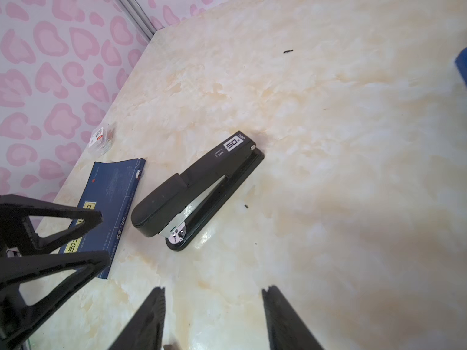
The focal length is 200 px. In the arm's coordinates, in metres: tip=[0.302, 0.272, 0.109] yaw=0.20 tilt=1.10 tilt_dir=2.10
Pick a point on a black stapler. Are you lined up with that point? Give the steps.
Black stapler: at (175, 210)
Where the gripper would land if it went straight down: (277, 303)
Offset right in the image ~ -0.075 m
Offset up in the image ~ 0.075 m
Image right, in the arm's axes = (cos(yaw), sin(yaw)) = (cos(0.20), sin(0.20)) = (0.980, 0.199)
Image up, in the arm's axes = (-sin(yaw), cos(yaw)) = (-0.199, 0.980)
Move = offset right * image right + offset up * image up = -0.075 * (0.980, 0.199) + 0.075 * (-0.199, 0.980) = (-0.088, 0.059) m
Goal = tip + move = (0.302, 0.272) + (-0.088, 0.059) = (0.214, 0.331) m
Distance to move = sqrt((-0.088)**2 + 0.059**2) = 0.106 m
Lined up (within 0.02 m)? 0.106 >= 0.02, so no
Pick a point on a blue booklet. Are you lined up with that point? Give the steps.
Blue booklet: at (114, 178)
Where the gripper would land if it went straight down: (277, 303)
Offset right in the image ~ -0.263 m
Offset up in the image ~ 0.192 m
Image right, in the arm's axes = (cos(yaw), sin(yaw)) = (cos(0.20), sin(0.20)) = (0.980, 0.199)
Image up, in the arm's axes = (-sin(yaw), cos(yaw)) = (-0.199, 0.980)
Move = offset right * image right + offset up * image up = -0.263 * (0.980, 0.199) + 0.192 * (-0.199, 0.980) = (-0.296, 0.136) m
Goal = tip + move = (0.302, 0.272) + (-0.296, 0.136) = (0.006, 0.408) m
Distance to move = sqrt((-0.296)**2 + 0.136**2) = 0.326 m
Lined up (within 0.02 m)? 0.326 >= 0.02, so no
